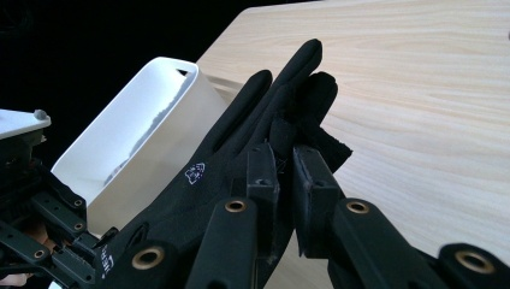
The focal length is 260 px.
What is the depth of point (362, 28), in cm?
38.6
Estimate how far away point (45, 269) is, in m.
0.165
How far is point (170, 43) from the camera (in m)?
1.071
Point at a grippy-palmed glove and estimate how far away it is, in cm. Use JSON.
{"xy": [274, 112], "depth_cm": 12.6}
